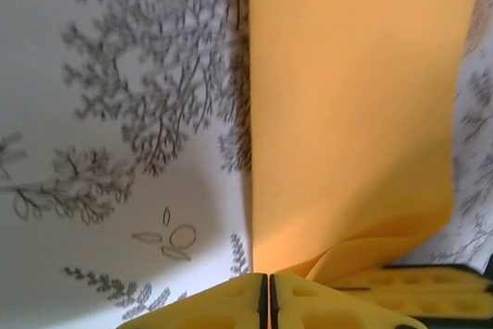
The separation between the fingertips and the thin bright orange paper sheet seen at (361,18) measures 0.078 m.
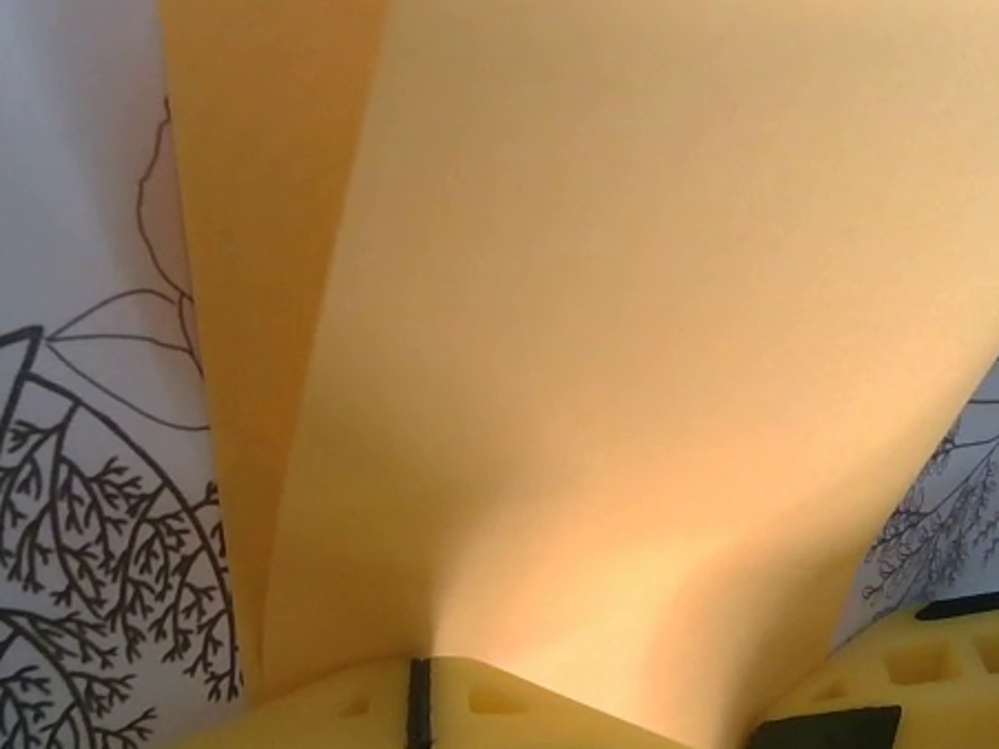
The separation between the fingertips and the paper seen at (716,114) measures 0.072 m.
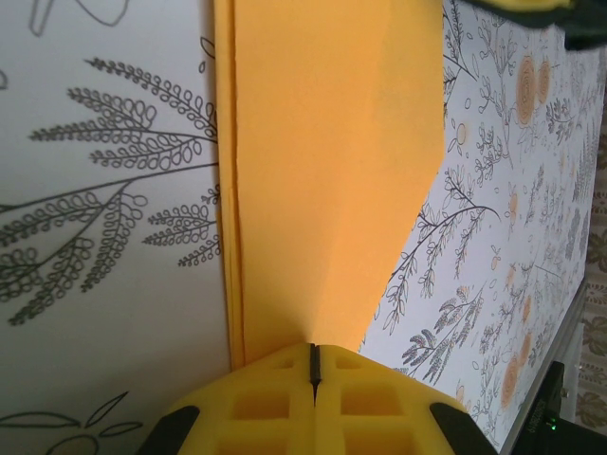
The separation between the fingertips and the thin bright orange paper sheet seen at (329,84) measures 0.070 m.
